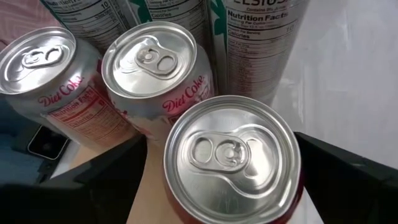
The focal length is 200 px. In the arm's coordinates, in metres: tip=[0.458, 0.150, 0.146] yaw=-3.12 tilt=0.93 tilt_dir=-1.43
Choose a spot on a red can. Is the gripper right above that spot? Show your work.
Red can: pixel (233, 163)
Spot straight below the gripper: (217, 146)
Offset right in the picture ~ 0.008 m
Offset up in the picture ~ -0.016 m
Picture right, in the arm's axes = (cos(yaw), sin(yaw)) = (cos(-3.12), sin(-3.12)) = (-1.000, -0.022)
Picture up, in the arm's axes = (-sin(yaw), cos(yaw)) = (0.022, -1.000)
Move = offset right * picture right + offset up * picture up = 0.008 * (-1.000, -0.022) + (-0.016) * (0.022, -1.000) = (-0.008, 0.016) m
New position = tip + move = (0.458, 0.150) + (-0.008, 0.016) = (0.450, 0.166) m
Length of the move = sqrt((-0.008)**2 + 0.016**2) = 0.018 m
Lined up (within 0.02 m)? 0.018 < 0.02, so yes
